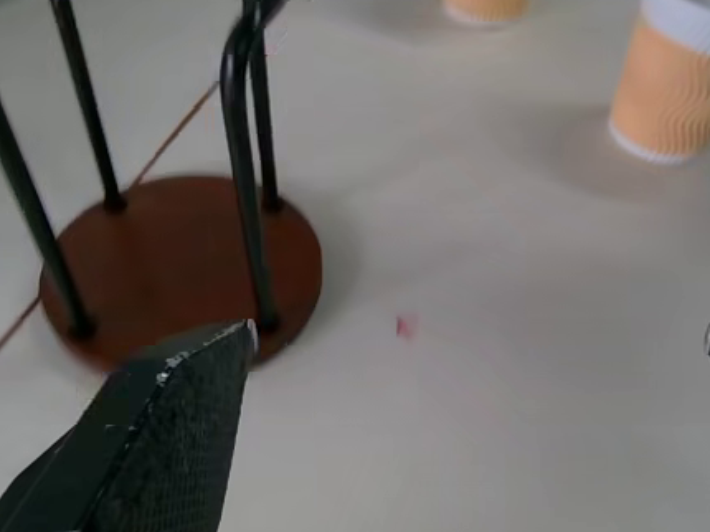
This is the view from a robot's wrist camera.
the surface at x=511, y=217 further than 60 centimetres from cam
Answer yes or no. no
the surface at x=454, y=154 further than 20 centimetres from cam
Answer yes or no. yes
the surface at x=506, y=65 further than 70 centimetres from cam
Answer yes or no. no
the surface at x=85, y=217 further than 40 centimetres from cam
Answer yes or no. no
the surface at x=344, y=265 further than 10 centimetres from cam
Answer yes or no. yes
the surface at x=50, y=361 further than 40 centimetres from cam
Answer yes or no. no
